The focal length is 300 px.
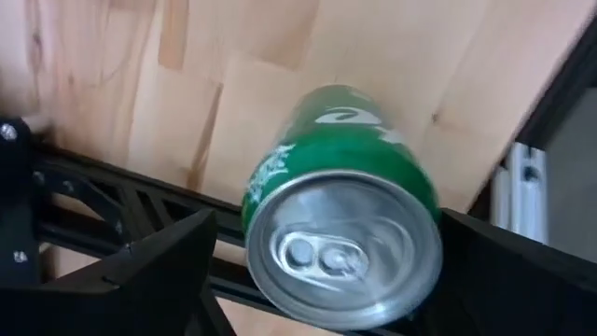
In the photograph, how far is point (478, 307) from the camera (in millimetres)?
84

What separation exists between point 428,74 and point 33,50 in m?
0.248

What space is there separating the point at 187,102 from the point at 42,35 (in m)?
0.095

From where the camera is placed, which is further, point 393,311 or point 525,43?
point 525,43

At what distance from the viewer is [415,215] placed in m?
0.080

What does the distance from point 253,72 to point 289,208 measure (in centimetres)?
13.1

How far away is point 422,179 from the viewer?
8.5 cm

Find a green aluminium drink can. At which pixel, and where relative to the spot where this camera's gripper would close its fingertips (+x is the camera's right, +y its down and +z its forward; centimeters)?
(340, 187), offset (0.0, -1.5, -3.1)

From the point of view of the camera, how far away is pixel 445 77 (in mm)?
181

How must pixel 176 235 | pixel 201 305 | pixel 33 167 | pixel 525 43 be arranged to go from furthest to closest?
pixel 33 167
pixel 525 43
pixel 201 305
pixel 176 235

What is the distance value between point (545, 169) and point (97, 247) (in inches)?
12.42

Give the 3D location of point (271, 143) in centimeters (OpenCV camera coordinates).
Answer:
(-1.9, -1.8, 20.4)

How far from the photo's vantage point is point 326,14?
17.2cm

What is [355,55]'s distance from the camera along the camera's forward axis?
18.0cm

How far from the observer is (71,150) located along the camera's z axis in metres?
0.215

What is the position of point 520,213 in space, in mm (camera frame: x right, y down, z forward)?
(132, 26, 179)

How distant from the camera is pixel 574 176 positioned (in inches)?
7.87

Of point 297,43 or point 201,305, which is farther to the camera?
point 297,43
